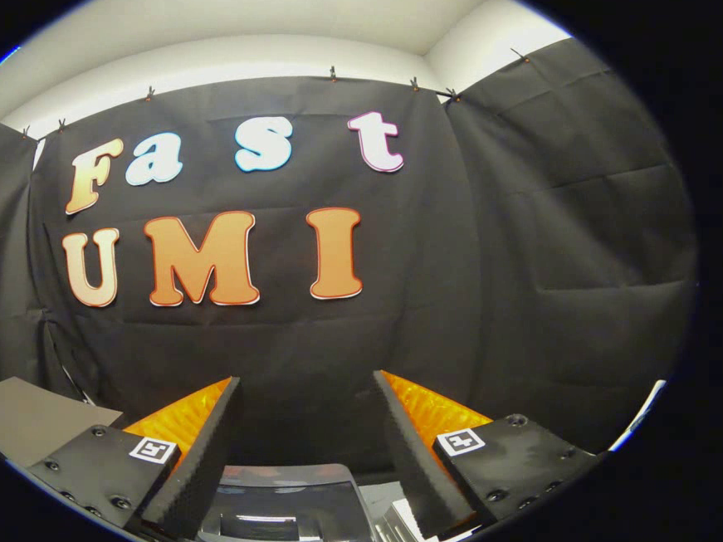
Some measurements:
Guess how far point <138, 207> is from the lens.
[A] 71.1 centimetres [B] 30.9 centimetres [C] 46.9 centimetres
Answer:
A
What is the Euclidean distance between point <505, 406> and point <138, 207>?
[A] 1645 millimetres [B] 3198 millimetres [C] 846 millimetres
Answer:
A
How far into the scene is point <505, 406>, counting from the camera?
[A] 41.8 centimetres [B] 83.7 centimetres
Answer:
B
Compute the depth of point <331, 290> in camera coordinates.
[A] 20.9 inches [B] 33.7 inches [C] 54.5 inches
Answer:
B
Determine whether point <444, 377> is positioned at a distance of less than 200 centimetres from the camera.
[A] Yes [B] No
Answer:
A
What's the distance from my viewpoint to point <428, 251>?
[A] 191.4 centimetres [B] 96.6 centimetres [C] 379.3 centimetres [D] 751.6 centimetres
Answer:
B
